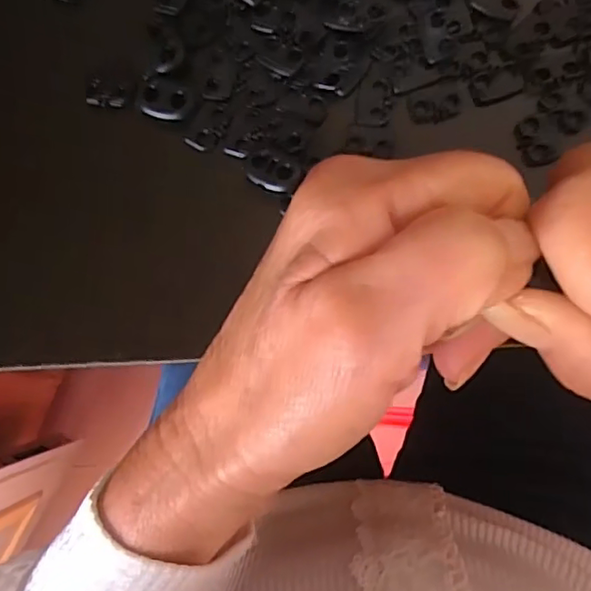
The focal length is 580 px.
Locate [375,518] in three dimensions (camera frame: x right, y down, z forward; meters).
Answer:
(0.042, 0.116, 0.304)

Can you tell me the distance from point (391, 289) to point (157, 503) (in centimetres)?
8.5

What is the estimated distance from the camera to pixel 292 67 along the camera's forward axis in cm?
21.1

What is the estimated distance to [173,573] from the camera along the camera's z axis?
162 mm

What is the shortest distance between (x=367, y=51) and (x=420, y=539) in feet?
0.735

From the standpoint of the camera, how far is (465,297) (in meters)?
0.118

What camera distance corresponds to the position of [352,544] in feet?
0.942

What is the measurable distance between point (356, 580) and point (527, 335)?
17.7 centimetres

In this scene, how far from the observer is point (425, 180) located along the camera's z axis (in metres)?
0.131

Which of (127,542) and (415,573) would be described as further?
(415,573)

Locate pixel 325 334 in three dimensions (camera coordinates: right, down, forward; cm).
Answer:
(0.6, 0.8, 12.1)

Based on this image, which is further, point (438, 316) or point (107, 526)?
point (107, 526)

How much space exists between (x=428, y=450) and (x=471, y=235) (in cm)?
37.5

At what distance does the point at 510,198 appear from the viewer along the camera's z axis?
0.137 m

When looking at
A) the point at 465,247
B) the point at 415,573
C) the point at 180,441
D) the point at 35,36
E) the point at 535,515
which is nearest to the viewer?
the point at 465,247

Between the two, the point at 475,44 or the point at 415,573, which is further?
the point at 415,573

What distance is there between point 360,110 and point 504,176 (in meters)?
0.089

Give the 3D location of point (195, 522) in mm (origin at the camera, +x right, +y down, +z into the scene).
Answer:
(-26, 60, 153)

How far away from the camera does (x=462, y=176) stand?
13.3cm

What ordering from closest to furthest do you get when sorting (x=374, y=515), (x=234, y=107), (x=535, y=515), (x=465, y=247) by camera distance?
1. (x=465, y=247)
2. (x=234, y=107)
3. (x=374, y=515)
4. (x=535, y=515)

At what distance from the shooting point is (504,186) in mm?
136

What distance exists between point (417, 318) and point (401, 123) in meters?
0.120

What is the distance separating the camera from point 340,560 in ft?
0.917
